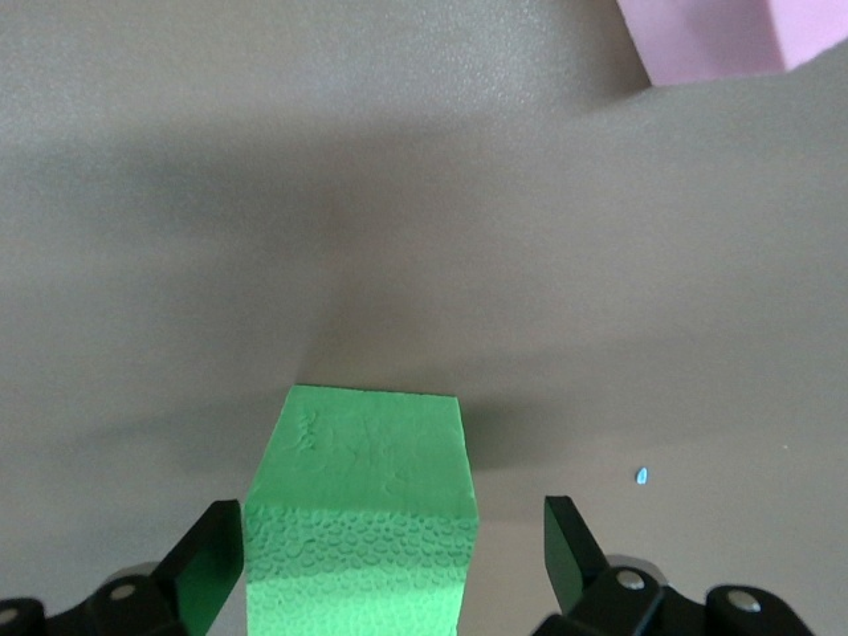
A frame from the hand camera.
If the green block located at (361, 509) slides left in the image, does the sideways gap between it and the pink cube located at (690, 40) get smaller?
No.
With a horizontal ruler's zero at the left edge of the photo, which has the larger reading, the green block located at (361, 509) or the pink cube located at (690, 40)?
The pink cube.
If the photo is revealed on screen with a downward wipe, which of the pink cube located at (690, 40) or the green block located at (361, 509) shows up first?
The pink cube.
